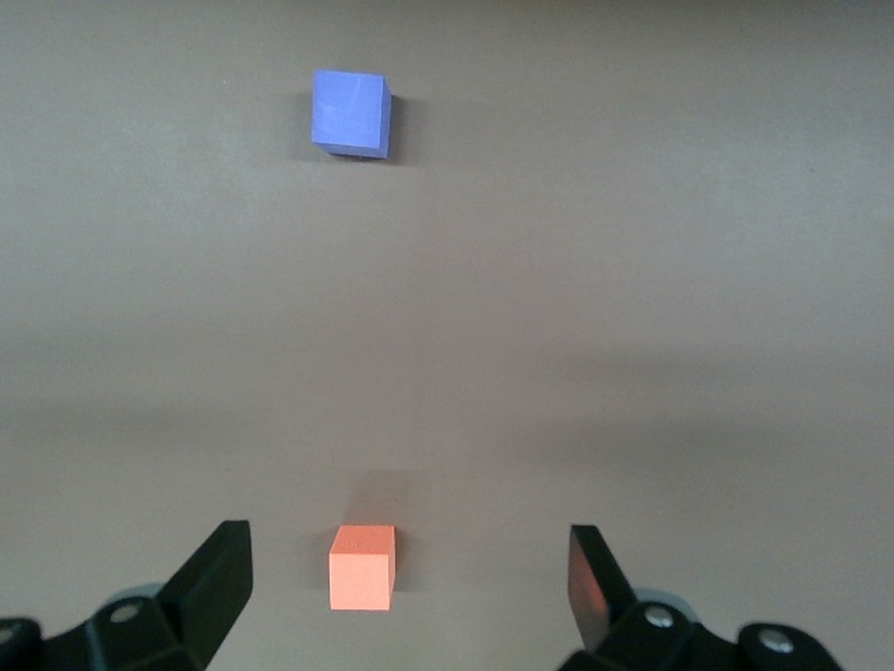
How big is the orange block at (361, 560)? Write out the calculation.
Physical span ≈ 8.3 cm
Edges: (361, 526), (361, 610)
Apparent span = 610 - 526 = 84 px
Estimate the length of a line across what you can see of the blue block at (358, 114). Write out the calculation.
Physical span ≈ 6.6 cm
Edges: (313, 112), (388, 116)
Apparent span = √((388 - 313)² + (116 - 112)²) = 75 px
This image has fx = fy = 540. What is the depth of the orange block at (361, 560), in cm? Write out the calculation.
Distance = focal length · physical span / apparent span = 540 · 8.3 / 84 = 53.4 cm
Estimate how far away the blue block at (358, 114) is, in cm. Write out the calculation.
Distance = focal length · physical span / apparent span = 540 · 6.6 / 75 = 47.5 cm
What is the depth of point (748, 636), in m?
0.096
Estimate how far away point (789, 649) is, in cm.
9.2
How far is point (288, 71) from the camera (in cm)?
51.9
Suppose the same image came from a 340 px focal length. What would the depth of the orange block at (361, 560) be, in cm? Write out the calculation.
Distance = focal length · physical span / apparent span = 340 · 8.3 / 84 = 33.6 cm
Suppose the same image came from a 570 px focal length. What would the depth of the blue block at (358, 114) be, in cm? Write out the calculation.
Distance = focal length · physical span / apparent span = 570 · 6.6 / 75 = 50.2 cm
